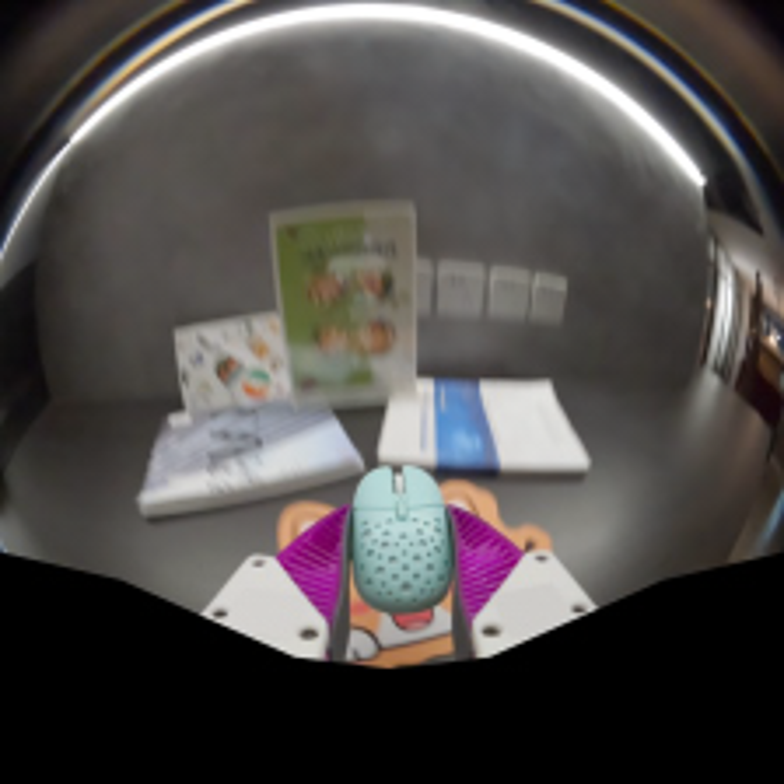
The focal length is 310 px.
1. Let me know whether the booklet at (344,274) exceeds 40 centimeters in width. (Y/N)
N
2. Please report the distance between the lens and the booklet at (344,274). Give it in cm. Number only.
42.5
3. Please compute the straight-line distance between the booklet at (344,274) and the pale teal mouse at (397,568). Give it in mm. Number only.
406
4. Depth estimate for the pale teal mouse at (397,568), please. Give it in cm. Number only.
10.7
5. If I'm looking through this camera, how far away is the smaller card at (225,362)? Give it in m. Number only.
0.482
